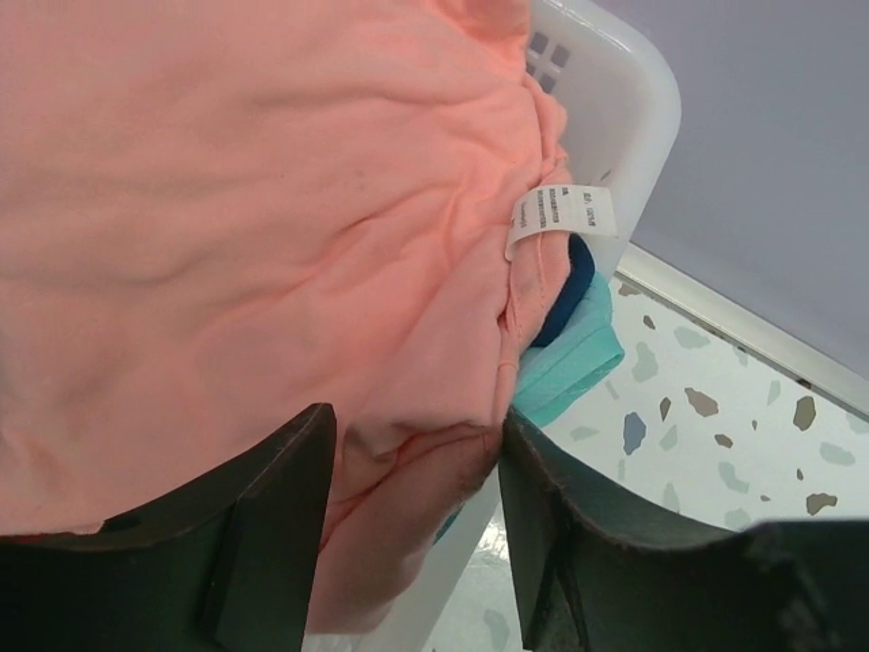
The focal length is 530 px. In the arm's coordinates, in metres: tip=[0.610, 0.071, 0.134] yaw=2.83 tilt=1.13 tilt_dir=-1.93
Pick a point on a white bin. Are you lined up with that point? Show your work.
White bin: pixel (614, 82)
Going straight down, the gripper lands at: (414, 417)
Error right in the image ≈ 0.076 m
Error up in the image ≈ 0.132 m
Image right, in the arm's axes = (cos(yaw), sin(yaw)) = (cos(2.83), sin(2.83)) = (-0.952, 0.307)
Image up, in the arm's axes = (-sin(yaw), cos(yaw)) = (-0.307, -0.952)
Move = error right × image right + error up × image up = 0.076 × (-0.952, 0.307) + 0.132 × (-0.307, -0.952) = (-0.113, -0.102) m
Target = tip + move = (0.610, 0.071) + (-0.113, -0.102) = (0.497, -0.031) m
Distance to move = √((-0.113)² + (-0.102)²) = 0.152 m
Lined up (within 0.02 m)? 0.152 ≥ 0.02, so no
